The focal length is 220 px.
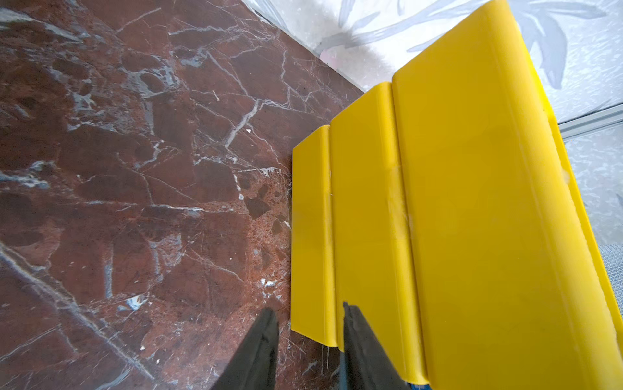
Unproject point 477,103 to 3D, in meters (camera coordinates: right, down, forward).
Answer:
(0.097, -0.049, 0.126)

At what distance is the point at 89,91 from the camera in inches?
7.20

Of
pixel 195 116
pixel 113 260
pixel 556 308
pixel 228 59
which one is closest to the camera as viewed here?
pixel 556 308

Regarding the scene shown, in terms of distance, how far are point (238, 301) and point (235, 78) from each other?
242mm

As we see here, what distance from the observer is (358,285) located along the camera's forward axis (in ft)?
0.56

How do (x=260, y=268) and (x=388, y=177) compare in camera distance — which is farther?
(x=260, y=268)

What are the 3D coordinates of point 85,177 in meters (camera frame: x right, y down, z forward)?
(-0.176, -0.012, 0.170)

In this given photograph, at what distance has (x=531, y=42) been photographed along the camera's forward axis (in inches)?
15.15

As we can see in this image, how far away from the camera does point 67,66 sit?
0.18 meters

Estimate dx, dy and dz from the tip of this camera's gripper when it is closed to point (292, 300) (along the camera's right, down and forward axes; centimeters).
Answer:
(-2.0, 6.0, 14.8)

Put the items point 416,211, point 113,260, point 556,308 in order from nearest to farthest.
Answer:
1. point 556,308
2. point 416,211
3. point 113,260

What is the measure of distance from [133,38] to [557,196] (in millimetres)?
336

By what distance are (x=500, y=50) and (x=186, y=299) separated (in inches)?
10.92

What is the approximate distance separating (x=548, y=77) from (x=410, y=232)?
0.57 metres

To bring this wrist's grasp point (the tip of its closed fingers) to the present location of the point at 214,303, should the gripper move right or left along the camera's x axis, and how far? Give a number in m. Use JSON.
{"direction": "left", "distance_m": 0.089}

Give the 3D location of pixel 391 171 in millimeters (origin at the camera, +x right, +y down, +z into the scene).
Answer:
(61, -16, 163)

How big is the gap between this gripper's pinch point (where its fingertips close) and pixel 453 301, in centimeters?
8.5

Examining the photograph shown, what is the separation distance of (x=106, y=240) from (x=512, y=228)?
266mm

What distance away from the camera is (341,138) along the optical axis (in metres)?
0.21

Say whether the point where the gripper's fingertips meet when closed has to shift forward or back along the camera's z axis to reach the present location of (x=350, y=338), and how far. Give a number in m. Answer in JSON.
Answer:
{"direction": "back", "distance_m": 0.017}

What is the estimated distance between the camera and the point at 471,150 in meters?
0.12

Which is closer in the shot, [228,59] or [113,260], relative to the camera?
[113,260]

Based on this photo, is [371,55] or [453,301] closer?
[453,301]

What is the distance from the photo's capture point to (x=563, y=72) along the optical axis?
434 millimetres

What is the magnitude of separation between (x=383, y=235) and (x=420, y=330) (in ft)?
0.19

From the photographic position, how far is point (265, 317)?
86mm

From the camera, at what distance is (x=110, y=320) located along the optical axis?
0.529 ft
